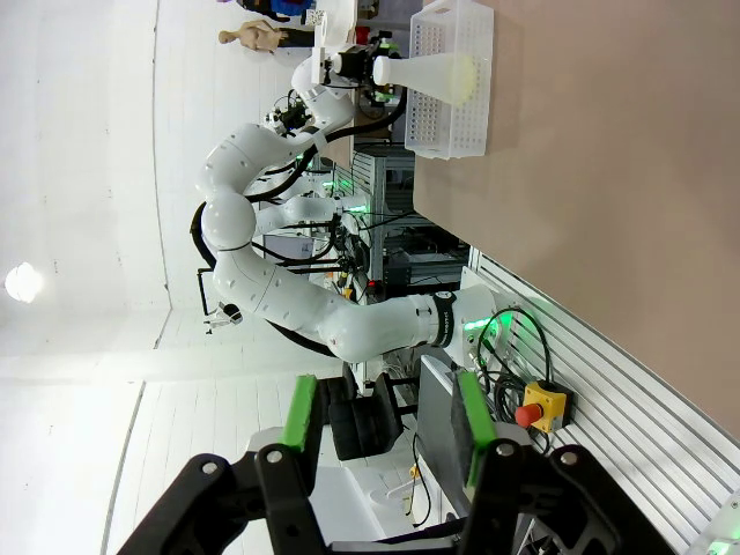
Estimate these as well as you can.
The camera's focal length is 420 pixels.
**Please report how much more distance separates the camera from point (131,124) than from point (723,193). I need it in m.**
3.43 m

**So how far is point (74,380) from point (411,134) in m?**
3.75 m

**How far off is point (429,246) from whoever took this picture in m?**
2.44 m

**Estimate how far from the lens point (577,359) is. I need it in m.**
0.68 m

**Of the two, point (178,326) and point (411,134), which is closest to the camera?**
point (411,134)

**Now find how far point (429,246) is from point (577,359). I need it in m.**
1.78 m

**Depth to point (74,380), please. I need it in m.**
3.04 m

**I'd like to know the distance between point (723,193) and point (178,326). I need it in m.**
4.47 m

